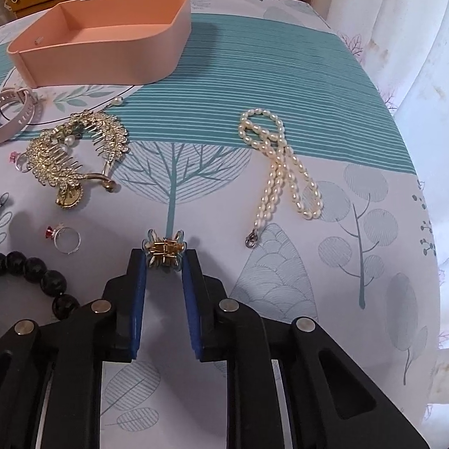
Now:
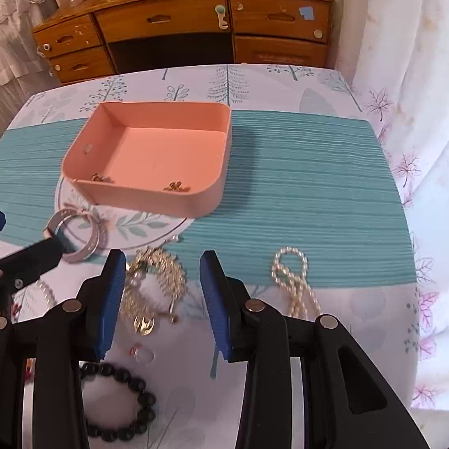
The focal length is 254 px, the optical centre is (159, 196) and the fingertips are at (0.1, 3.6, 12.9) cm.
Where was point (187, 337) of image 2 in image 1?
[126, 208]
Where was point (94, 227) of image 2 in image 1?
[28, 102]
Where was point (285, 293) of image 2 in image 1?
[260, 154]
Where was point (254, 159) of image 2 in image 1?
[214, 43]
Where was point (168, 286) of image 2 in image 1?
[105, 150]
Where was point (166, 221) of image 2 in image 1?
[110, 90]
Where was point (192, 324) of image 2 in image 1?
[134, 192]
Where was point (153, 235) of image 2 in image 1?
[93, 103]
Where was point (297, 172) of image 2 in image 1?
[262, 54]
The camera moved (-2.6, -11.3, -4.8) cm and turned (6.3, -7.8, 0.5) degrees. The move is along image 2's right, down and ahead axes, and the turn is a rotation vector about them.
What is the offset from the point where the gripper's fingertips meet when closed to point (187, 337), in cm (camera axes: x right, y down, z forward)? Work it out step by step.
Same point in image 1: (126, 208)
Lens distortion: too large to triangulate
Depth by eye ≈ 22.6 cm
Right of the camera ≈ 2.8 cm
Down from the camera ≈ 14.1 cm
From the fingertips = (right, down, depth) - fingertips = (2.8, 14.1, 22.6) - (0.1, 3.6, 12.9) = (2.7, 10.5, 9.7) cm
Between the fingers? no
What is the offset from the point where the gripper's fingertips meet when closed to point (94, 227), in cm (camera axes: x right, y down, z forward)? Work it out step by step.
Same point in image 1: (28, 102)
Lens distortion: too large to triangulate
Depth by eye ≈ 30.7 cm
Right of the camera ≈ -8.2 cm
Down from the camera ≈ 3.9 cm
From the fingertips = (right, down, depth) - fingertips = (-8.2, 3.9, 30.7) - (0.1, 3.6, 12.9) = (-8.3, 0.3, 17.8) cm
Between the fingers? no
